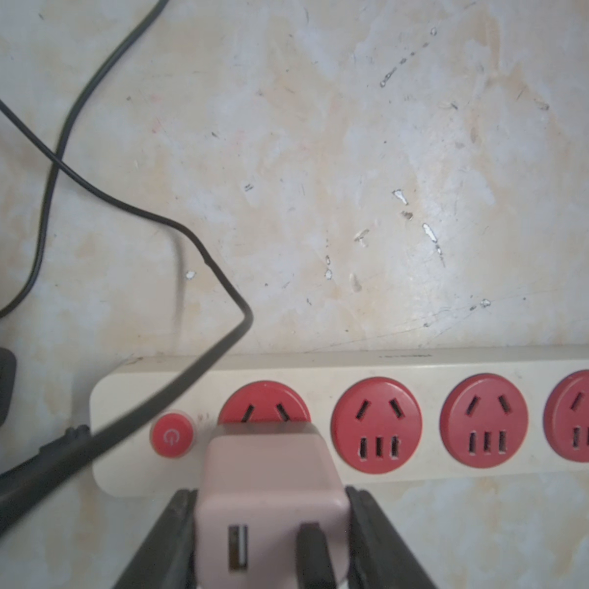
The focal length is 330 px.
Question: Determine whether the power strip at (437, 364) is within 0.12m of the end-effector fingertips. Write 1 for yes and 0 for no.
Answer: 1

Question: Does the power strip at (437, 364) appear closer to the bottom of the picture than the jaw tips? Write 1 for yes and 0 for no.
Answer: 0

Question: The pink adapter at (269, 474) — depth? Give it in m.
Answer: Approximately 0.091m

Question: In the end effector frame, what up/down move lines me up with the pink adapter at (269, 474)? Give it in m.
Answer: Up: 0.010m

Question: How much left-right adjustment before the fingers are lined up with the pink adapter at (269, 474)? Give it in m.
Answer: Right: 0.002m

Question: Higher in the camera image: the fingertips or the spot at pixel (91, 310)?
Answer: The spot at pixel (91, 310)

